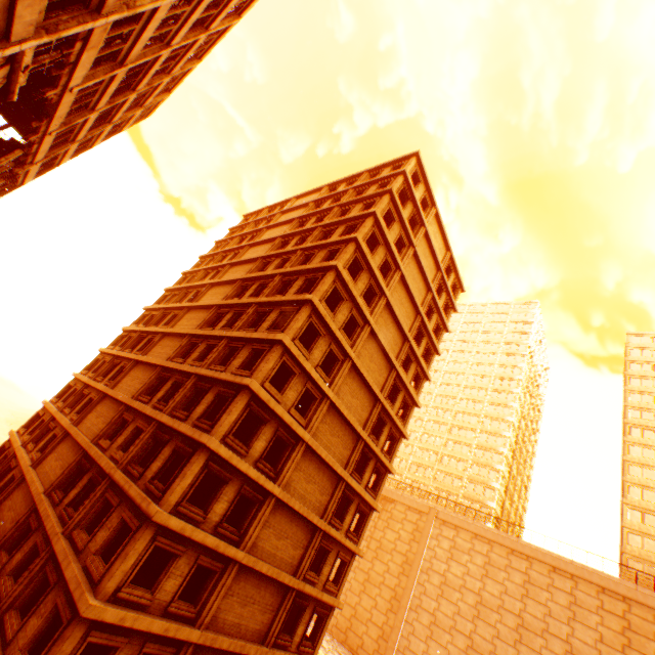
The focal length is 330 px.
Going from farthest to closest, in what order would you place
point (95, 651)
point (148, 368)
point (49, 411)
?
point (49, 411), point (148, 368), point (95, 651)

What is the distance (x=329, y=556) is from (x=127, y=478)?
1300 cm

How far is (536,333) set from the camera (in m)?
71.6

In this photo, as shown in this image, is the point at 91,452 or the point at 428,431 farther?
the point at 428,431

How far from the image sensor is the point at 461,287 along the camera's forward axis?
35750 millimetres

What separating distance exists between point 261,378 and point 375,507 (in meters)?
14.4

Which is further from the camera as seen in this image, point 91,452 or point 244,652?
point 91,452

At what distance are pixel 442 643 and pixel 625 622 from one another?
1732 cm

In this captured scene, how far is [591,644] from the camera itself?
3041 centimetres

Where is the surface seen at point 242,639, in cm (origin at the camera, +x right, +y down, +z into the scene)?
(-408, 1489, 1565)

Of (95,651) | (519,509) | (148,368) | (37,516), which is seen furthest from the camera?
(519,509)

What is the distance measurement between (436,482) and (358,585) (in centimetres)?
2101

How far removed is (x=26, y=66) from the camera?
10.5 metres

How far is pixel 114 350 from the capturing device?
29797 millimetres

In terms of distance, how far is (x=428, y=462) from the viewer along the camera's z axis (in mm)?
59062

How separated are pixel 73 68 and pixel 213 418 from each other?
20.3 m

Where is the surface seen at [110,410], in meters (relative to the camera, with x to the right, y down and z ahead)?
(-14.58, 5.59, 21.95)

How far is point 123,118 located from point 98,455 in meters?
23.4

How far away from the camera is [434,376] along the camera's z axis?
71.9 meters

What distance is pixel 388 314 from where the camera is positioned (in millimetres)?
25188

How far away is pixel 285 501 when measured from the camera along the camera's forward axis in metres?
17.2

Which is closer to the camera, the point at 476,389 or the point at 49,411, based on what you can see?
the point at 49,411

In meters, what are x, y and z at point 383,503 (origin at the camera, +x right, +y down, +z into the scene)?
(8.29, 26.08, 48.66)
